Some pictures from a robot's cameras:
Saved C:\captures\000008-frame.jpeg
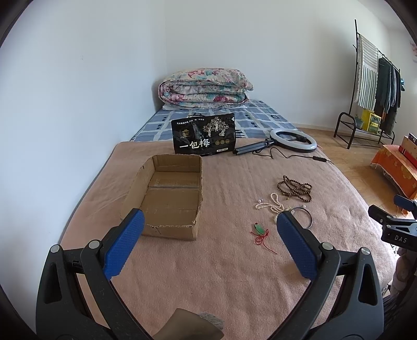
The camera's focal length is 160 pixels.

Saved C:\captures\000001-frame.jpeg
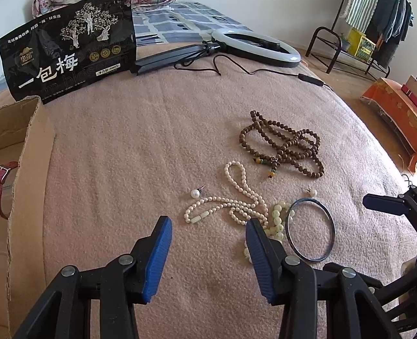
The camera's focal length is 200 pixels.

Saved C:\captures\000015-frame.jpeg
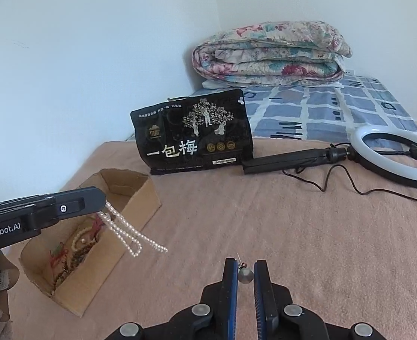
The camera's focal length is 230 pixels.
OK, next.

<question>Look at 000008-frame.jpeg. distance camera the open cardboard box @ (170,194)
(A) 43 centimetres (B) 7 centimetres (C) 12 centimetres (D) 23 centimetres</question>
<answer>A</answer>
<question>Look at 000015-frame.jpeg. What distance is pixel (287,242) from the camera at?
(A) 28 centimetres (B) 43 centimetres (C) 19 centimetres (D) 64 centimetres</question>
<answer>A</answer>
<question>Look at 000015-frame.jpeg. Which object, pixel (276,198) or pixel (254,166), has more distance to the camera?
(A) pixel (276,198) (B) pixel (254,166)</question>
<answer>B</answer>
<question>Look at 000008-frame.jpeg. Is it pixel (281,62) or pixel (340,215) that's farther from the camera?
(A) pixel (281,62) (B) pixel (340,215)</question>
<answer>A</answer>
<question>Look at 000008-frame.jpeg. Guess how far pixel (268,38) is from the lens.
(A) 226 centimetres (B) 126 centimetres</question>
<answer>B</answer>
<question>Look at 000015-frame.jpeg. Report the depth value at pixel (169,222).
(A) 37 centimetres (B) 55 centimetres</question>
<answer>A</answer>
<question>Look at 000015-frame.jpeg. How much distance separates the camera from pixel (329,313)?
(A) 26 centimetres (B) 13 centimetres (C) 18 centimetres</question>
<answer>C</answer>
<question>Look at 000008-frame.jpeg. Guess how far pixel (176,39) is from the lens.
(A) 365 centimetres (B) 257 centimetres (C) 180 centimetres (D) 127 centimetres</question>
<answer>D</answer>
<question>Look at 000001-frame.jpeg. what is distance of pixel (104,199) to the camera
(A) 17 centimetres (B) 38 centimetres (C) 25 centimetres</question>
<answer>A</answer>
